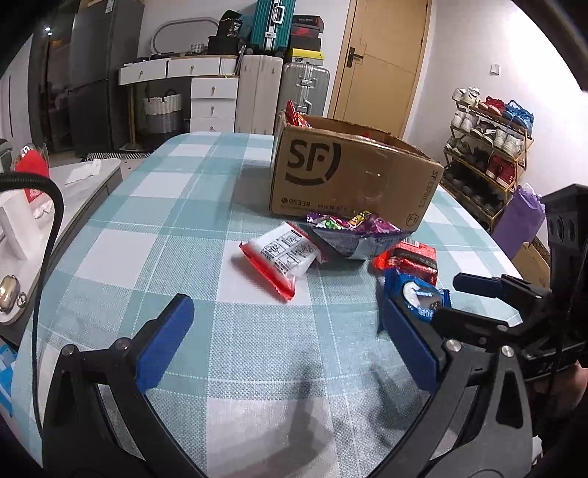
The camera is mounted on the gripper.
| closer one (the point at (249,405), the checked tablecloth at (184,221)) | point at (249,405) |
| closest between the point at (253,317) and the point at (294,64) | point at (253,317) |
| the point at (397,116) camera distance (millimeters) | 2100 |
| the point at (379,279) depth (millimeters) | 211 |
